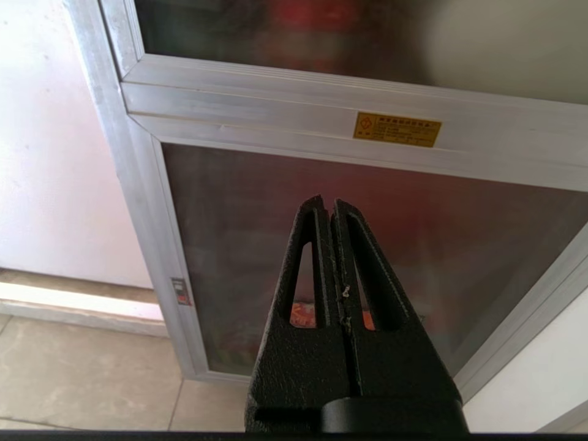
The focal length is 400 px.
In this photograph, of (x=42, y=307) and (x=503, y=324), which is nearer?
(x=503, y=324)

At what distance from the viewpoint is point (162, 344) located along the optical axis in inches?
48.30

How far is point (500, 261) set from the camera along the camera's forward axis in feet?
1.851

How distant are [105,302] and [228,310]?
0.585m

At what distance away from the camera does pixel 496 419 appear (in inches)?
31.05

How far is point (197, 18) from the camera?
382 millimetres

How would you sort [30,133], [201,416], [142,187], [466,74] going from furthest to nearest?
1. [201,416]
2. [30,133]
3. [142,187]
4. [466,74]

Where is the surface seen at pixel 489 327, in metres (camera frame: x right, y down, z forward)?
(0.336, 0.185, 0.684)

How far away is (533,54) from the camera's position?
0.370 meters

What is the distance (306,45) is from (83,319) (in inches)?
45.53

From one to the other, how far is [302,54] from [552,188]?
12.98 inches

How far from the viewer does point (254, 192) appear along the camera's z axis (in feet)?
1.732

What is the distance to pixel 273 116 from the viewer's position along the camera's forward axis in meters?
0.443

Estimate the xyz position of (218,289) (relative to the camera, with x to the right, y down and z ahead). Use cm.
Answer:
(-13.4, 12.2, 70.2)

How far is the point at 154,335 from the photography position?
1232mm

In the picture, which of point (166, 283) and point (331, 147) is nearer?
point (331, 147)

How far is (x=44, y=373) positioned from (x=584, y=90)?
137.0 centimetres

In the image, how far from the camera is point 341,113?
430mm

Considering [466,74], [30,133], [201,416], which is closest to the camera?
[466,74]

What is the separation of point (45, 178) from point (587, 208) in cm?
97.4

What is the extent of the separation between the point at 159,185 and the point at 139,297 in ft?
2.275

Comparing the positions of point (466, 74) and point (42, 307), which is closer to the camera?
point (466, 74)

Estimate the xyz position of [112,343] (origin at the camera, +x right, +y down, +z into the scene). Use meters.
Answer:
(-0.557, 0.378, 1.214)
